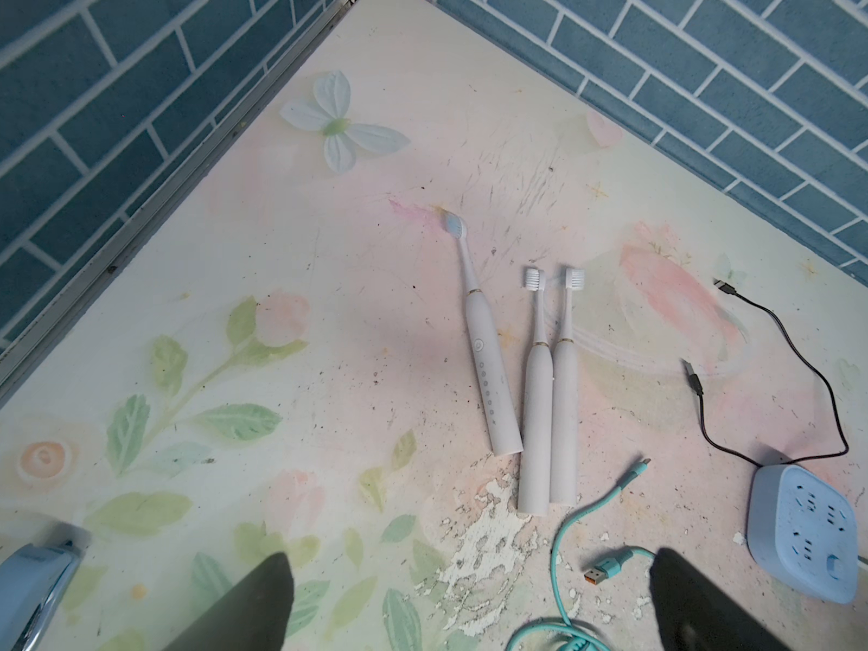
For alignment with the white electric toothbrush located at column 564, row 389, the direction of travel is right.
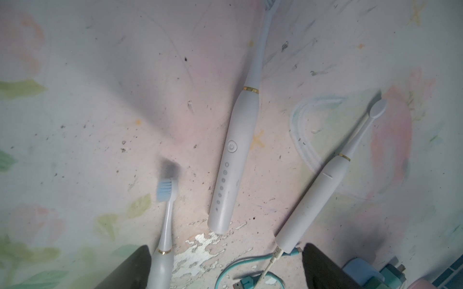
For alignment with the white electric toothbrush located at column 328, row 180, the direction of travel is right.
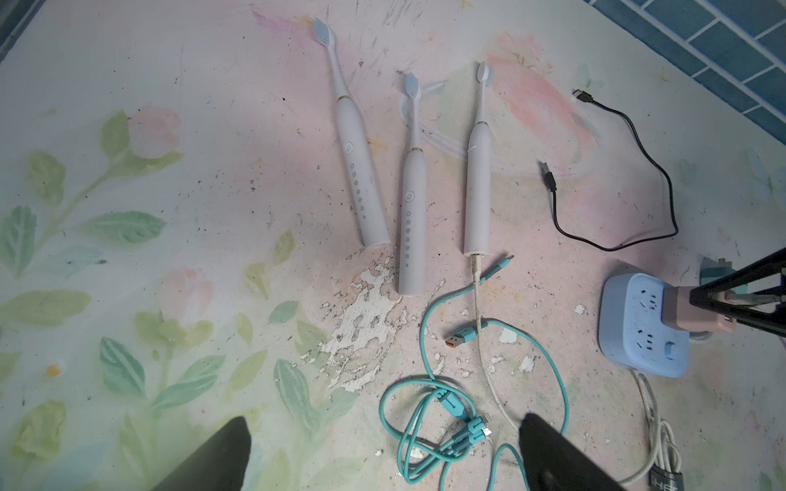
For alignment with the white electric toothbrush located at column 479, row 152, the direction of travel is right.
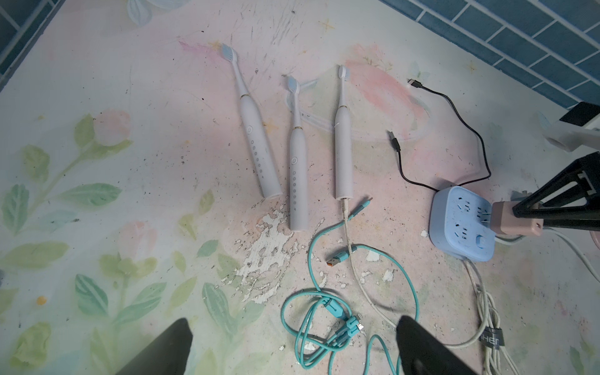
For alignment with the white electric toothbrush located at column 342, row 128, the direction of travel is right.
